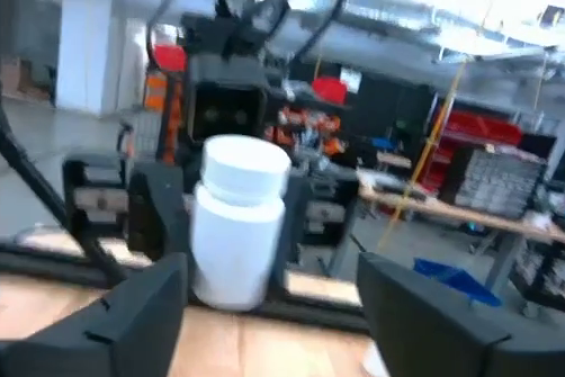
How deep is the white cap @ (247, 162) relative to the fingertips, in the gripper's pointing direction? Spell it out. two inches
Does the extended centerline of the gripper come within 2 inches of the white cap @ (247, 162)? True or false? true
What distance is the bottle @ (239, 207) from the robot's fingertips? Spell it out. two inches
